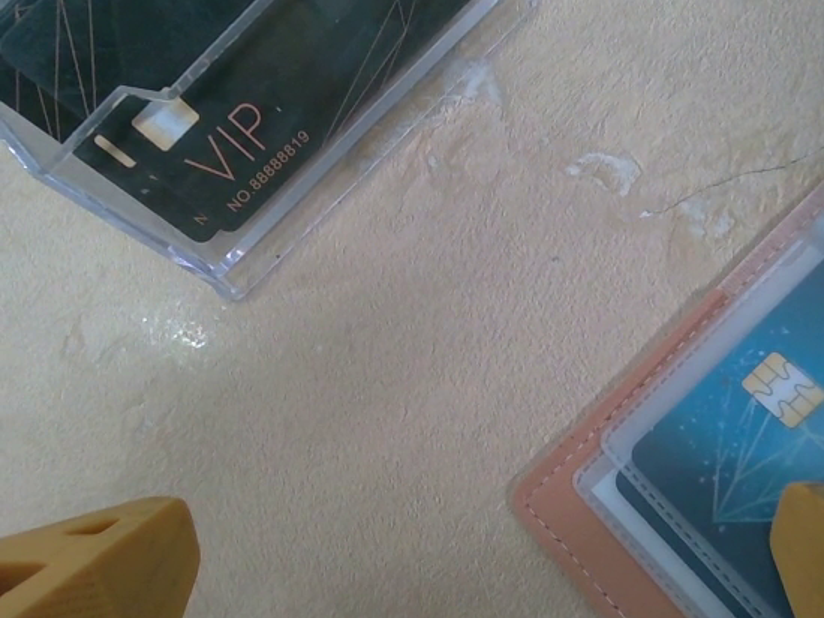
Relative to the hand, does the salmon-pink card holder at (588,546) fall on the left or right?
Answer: Right.
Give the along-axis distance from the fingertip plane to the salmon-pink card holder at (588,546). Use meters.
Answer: ~0.009 meters.
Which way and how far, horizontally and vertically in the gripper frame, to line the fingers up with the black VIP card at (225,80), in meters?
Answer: 0.053 meters left / 0.060 meters up.
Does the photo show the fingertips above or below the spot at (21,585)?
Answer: Above.
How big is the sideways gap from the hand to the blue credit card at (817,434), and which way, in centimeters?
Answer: 5.7 centimeters right.
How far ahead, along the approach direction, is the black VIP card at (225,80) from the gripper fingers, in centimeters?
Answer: ~5.9 centimeters.
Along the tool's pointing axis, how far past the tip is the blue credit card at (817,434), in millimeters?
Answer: ~9 millimeters.
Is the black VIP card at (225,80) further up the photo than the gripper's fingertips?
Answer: Yes.
